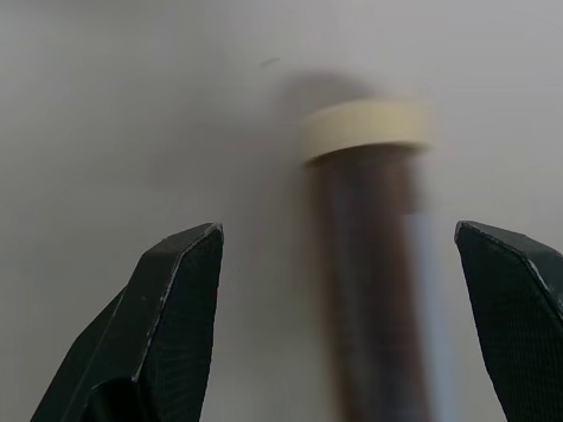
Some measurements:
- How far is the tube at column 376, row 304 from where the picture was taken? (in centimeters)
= 12.7
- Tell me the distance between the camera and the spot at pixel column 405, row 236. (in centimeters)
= 13.2
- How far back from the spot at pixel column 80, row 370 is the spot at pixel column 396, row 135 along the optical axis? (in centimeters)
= 6.7
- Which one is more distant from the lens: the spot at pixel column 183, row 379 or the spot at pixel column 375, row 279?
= spot at pixel column 375, row 279
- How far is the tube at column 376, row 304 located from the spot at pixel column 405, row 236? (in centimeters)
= 2.1
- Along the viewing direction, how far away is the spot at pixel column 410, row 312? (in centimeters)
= 13.0
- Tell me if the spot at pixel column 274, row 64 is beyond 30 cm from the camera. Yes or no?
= No
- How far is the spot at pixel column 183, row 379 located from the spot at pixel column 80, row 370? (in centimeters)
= 1.7
